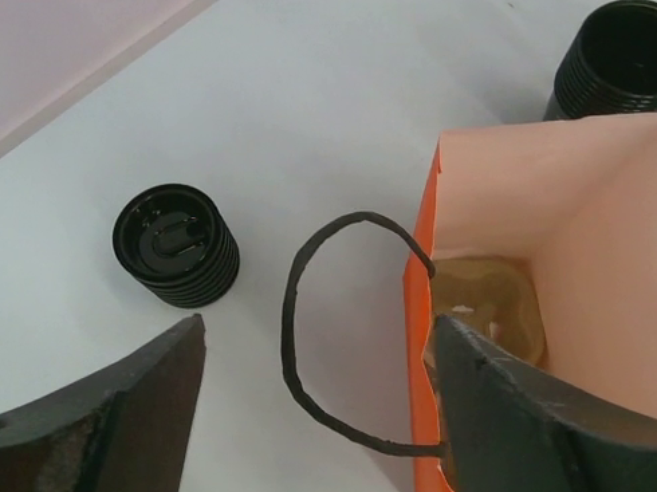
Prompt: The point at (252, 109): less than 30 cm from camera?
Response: No

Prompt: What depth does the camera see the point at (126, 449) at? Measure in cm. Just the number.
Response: 9

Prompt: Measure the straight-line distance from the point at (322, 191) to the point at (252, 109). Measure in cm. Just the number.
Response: 12

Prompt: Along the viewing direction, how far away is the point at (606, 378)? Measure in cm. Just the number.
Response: 34

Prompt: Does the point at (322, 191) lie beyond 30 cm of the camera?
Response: Yes

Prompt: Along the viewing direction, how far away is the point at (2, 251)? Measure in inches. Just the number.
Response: 21

